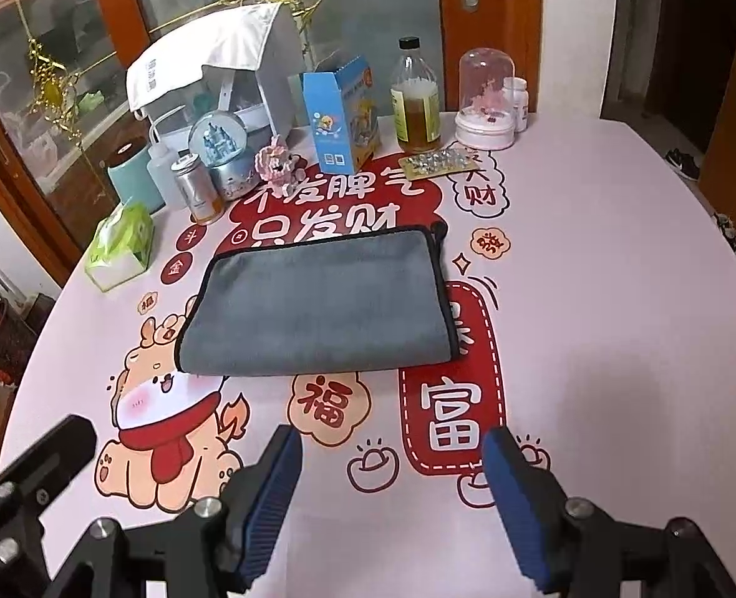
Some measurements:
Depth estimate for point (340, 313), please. Point (340, 313) sits about 39.5 centimeters away.
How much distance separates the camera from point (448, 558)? Roughly 24.3 centimeters from the viewpoint.
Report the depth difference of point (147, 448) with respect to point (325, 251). Just about -12.6 centimeters.
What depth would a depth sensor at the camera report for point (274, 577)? Depth: 24.9 centimeters.
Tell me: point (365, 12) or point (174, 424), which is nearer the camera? Going with point (174, 424).
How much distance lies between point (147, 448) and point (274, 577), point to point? It's about 19.9 centimeters.
